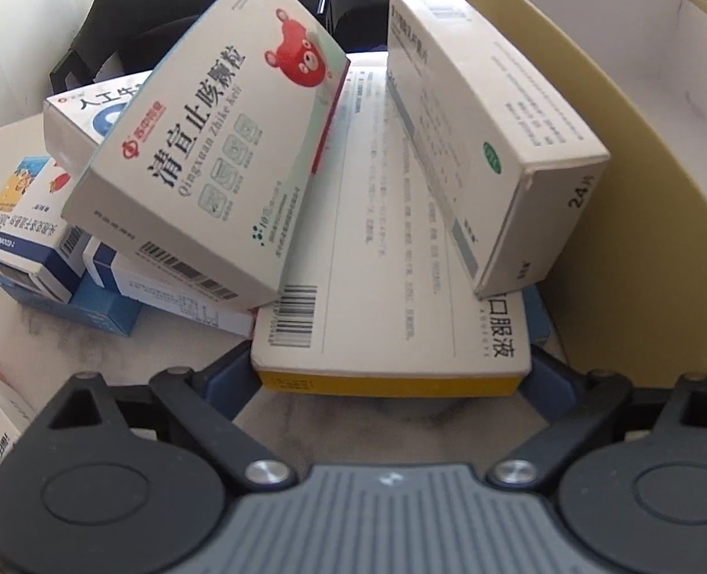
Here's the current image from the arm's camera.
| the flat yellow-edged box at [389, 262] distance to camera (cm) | 14.2 |
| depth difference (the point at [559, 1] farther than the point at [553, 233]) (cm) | 13.9 |
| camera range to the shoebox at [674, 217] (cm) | 9.1 |
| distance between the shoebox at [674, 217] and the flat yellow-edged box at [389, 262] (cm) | 9.2 |
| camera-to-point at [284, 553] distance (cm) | 4.8 |
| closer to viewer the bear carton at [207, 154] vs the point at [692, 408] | point at [692, 408] |
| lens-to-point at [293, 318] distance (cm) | 13.3 |
